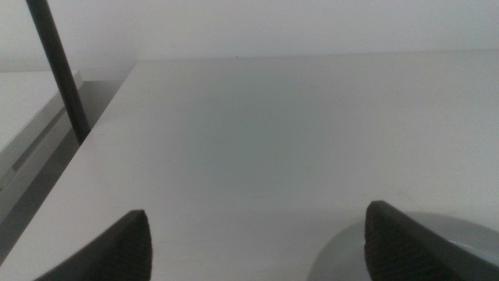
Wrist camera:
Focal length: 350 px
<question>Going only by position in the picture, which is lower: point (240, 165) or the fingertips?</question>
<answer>the fingertips</answer>
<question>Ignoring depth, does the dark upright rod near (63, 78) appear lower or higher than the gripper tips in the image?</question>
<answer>higher</answer>
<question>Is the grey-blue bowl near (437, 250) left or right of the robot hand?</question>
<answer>right</answer>
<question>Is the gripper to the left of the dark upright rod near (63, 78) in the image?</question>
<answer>no</answer>
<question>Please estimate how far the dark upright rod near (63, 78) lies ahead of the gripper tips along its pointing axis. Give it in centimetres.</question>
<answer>about 31.2 centimetres</answer>
